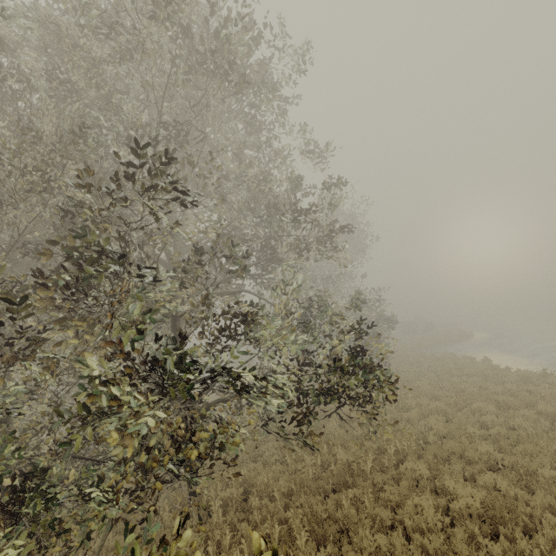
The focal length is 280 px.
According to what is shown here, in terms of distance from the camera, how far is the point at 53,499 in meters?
3.41

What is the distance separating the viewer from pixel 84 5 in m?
4.64

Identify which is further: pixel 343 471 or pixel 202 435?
pixel 343 471

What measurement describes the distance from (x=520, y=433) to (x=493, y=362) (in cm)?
1482

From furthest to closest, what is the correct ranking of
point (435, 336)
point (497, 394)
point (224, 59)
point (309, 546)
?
point (435, 336) > point (497, 394) > point (224, 59) > point (309, 546)

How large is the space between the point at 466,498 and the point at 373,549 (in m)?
2.35

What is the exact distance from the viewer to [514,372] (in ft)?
52.4

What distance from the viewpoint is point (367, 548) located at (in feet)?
19.0

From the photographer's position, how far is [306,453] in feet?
31.4

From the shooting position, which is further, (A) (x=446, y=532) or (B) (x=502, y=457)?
(B) (x=502, y=457)

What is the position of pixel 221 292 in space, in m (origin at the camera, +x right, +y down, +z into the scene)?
(-2.02, 0.51, 9.88)

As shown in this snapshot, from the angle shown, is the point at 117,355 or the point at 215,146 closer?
the point at 117,355

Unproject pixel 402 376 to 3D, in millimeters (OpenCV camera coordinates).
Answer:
(8534, 6750, 19031)

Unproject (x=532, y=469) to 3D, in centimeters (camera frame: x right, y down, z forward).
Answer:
(653, 492, 714)

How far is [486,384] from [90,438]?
686 inches

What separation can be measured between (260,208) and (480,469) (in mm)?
11326

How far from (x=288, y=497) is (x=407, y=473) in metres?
3.40

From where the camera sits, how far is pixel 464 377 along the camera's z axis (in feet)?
53.3

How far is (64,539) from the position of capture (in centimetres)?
385

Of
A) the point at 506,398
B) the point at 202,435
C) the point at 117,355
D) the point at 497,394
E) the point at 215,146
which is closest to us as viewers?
the point at 117,355

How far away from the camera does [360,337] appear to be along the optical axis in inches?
315

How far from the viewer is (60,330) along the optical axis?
12.4 feet
